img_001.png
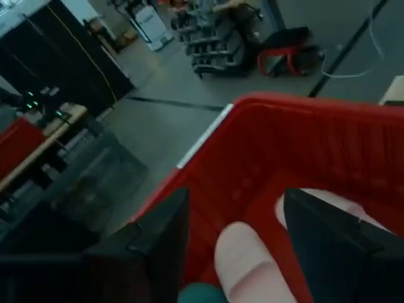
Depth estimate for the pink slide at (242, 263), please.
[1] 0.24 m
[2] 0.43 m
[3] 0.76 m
2
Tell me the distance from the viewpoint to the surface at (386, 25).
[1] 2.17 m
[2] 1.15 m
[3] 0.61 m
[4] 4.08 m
1
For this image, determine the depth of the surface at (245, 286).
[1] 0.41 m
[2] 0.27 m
1
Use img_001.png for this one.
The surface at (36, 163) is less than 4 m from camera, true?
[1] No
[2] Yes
2
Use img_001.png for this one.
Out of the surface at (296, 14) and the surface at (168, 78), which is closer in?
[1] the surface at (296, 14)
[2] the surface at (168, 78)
1
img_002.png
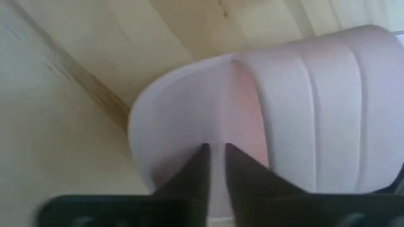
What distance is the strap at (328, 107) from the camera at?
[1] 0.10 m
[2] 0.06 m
1
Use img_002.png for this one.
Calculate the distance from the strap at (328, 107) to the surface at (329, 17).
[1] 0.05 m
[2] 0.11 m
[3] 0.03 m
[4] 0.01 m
2
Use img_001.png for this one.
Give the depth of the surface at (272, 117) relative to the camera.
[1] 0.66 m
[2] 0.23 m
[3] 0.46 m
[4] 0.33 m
3
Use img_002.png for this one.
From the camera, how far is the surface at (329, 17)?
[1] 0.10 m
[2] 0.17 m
2
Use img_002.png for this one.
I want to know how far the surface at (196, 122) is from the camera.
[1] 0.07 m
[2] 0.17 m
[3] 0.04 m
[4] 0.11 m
4
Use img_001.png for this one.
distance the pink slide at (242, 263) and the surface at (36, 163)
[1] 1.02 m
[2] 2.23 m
2
